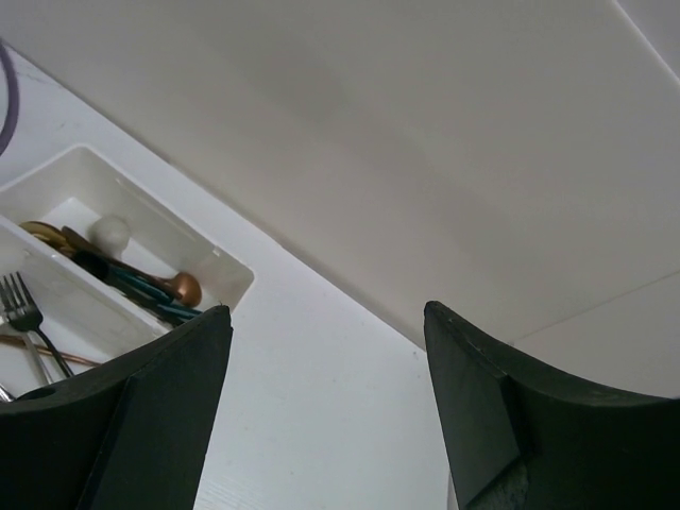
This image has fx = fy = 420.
What's nearer the camera in this picture, pixel (87, 485) or pixel (318, 184)? Answer in a sentence. Pixel (87, 485) is in front.
What's nearer the camera in this picture, pixel (78, 128) or pixel (549, 386)? Answer in a sentence. Pixel (549, 386) is in front.
What's nearer the camera in this picture, pixel (226, 30) or pixel (332, 179)? Answer in a sentence. Pixel (226, 30) is in front.
